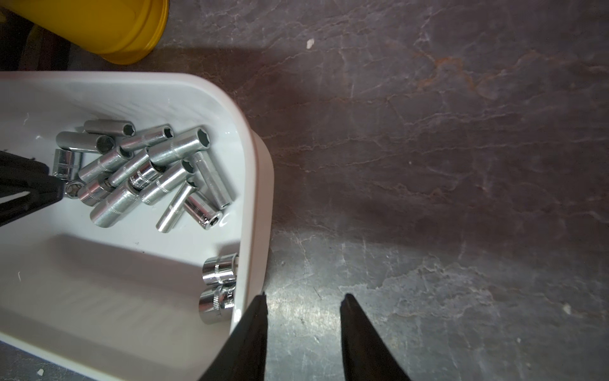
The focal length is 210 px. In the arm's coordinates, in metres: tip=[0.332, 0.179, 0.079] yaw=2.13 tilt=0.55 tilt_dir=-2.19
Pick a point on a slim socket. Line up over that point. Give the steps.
Slim socket: at (79, 142)
Where the gripper would land: (322, 264)
Gap right in the picture ≈ -0.220 m
Gap up in the picture ≈ 0.091 m
Picture right, in the arm's axes = (cos(yaw), sin(yaw)) = (cos(2.13), sin(2.13)) = (-0.531, 0.848)
Picture up, in the arm's axes = (-sin(yaw), cos(yaw)) = (-0.848, -0.531)
Move = gap right × picture right + gap up × picture up = -0.220 × (-0.531, 0.848) + 0.091 × (-0.848, -0.531) = (0.040, -0.235) m
Goal = tip + move = (0.332, 0.179) + (0.040, -0.235) = (0.372, -0.056) m
Length of the move = √(0.040² + (-0.235)²) = 0.238 m
Lined up before moving (within 0.02 m)? 0.238 ≥ 0.02, so no
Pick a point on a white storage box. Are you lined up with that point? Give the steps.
White storage box: at (100, 291)
Where the gripper would land: (322, 264)
Gap right in the picture ≈ -0.193 m
Gap up in the picture ≈ -0.033 m
Picture right, in the arm's axes = (cos(yaw), sin(yaw)) = (cos(2.13), sin(2.13)) = (-0.531, 0.848)
Picture up, in the arm's axes = (-sin(yaw), cos(yaw)) = (-0.848, -0.531)
Move = gap right × picture right + gap up × picture up = -0.193 × (-0.531, 0.848) + (-0.033) × (-0.848, -0.531) = (0.130, -0.146) m
Goal = tip + move = (0.332, 0.179) + (0.130, -0.146) = (0.462, 0.033) m
Length of the move = √(0.130² + (-0.146)²) = 0.195 m
Lined up (within 0.02 m)? 0.195 ≥ 0.02, so no
